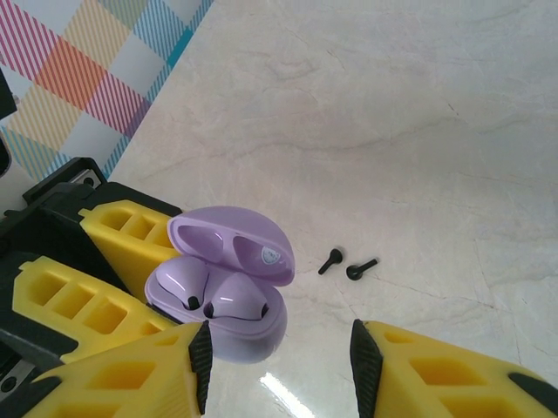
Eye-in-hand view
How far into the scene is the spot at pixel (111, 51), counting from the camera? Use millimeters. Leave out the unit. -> 627
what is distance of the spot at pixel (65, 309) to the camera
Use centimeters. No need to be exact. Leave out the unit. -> 11
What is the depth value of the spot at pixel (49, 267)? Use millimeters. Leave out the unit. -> 114
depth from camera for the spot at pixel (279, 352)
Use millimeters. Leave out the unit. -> 366
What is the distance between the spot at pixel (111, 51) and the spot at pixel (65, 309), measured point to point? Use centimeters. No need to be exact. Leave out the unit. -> 66
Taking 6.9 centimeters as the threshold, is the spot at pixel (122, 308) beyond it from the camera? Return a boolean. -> True
